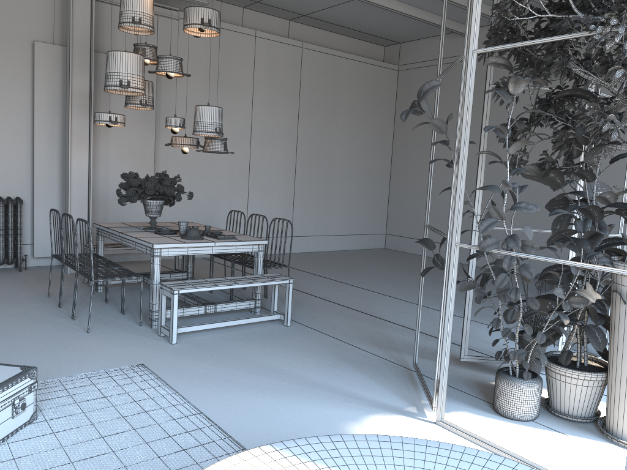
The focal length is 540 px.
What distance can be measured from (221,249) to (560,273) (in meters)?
3.10

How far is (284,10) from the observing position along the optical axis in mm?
9548

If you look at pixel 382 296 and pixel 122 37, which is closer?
pixel 382 296

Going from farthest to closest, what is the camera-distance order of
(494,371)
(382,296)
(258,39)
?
(258,39) → (382,296) → (494,371)

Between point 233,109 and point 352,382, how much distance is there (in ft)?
20.5

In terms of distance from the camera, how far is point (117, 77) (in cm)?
547

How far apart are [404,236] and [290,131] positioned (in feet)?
11.0

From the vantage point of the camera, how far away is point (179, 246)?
5017 millimetres

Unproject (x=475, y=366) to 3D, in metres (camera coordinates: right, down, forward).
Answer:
(1.34, 1.09, 4.50)

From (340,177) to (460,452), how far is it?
28.7 ft

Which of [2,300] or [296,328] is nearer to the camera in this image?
[296,328]

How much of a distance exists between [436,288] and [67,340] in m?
4.94

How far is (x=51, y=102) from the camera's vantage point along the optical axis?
7251 mm

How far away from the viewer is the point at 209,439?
301cm

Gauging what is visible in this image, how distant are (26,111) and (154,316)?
404 cm

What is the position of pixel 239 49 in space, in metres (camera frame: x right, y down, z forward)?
(-1.24, -3.10, 9.05)

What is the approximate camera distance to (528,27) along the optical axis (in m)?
9.09

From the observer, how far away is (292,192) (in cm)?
1010

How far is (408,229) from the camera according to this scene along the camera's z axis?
1126 cm

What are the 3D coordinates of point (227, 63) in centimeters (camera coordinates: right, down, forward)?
(-142, -283, 895)

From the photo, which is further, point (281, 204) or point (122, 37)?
point (281, 204)

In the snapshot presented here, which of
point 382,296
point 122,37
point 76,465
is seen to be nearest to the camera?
point 76,465

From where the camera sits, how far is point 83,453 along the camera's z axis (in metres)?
2.79
